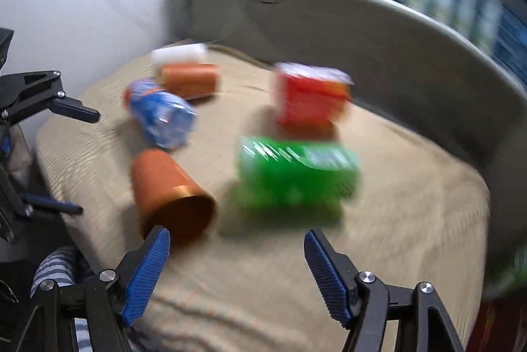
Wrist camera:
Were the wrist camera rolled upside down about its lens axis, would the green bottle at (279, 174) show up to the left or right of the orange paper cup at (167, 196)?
left
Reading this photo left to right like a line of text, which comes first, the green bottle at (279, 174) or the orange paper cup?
the orange paper cup
